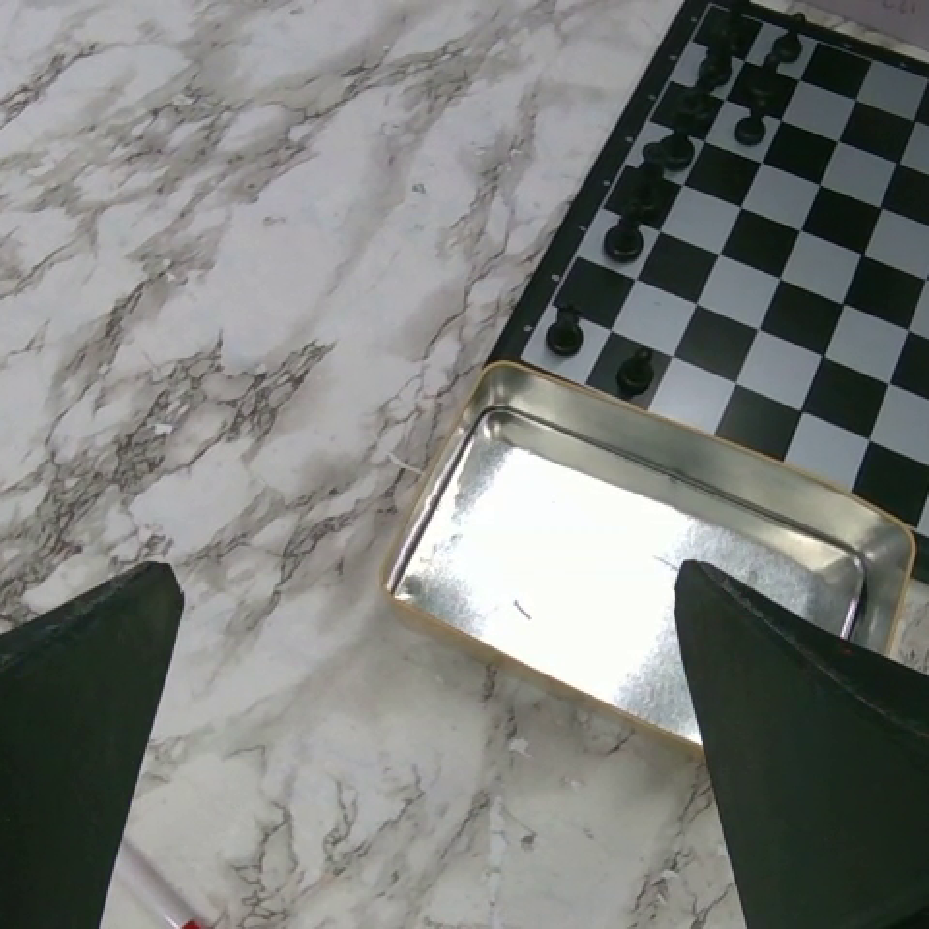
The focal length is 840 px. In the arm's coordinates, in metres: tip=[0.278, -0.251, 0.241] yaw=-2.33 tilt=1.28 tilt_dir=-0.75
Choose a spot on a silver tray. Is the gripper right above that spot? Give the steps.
Silver tray: at (585, 494)
Going straight down, the gripper lands at: (457, 729)
Error right in the image: about 0.059 m
Error up in the image: about 0.102 m
Image right, in the arm's axes = (cos(yaw), sin(yaw)) = (cos(-2.33), sin(-2.33)) = (-0.688, -0.725)
Image up, in the arm's axes = (-sin(yaw), cos(yaw)) = (0.725, -0.688)
Move = error right * image right + error up * image up = 0.059 * (-0.688, -0.725) + 0.102 * (0.725, -0.688) = (0.033, -0.113) m
New position = tip + move = (0.278, -0.251) + (0.033, -0.113) = (0.311, -0.364) m
Distance to move = sqrt(0.033^2 + (-0.113)^2) = 0.118 m
Lined up (within 0.02 m)? 0.118 >= 0.02, so no
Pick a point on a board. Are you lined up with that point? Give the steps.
Board: at (813, 295)
Going straight down, the gripper lands at: (457, 729)
Error right in the image: about 0.176 m
Error up in the image: about 0.198 m
Image right, in the arm's axes = (cos(yaw), sin(yaw)) = (cos(-2.33), sin(-2.33)) = (-0.688, -0.725)
Image up, in the arm's axes = (-sin(yaw), cos(yaw)) = (0.725, -0.688)
Move = error right * image right + error up * image up = 0.176 * (-0.688, -0.725) + 0.198 * (0.725, -0.688) = (0.022, -0.264) m
New position = tip + move = (0.278, -0.251) + (0.022, -0.264) = (0.300, -0.515) m
Distance to move = sqrt(0.022^2 + (-0.264)^2) = 0.265 m
Lined up (within 0.02 m)? 0.265 >= 0.02, so no
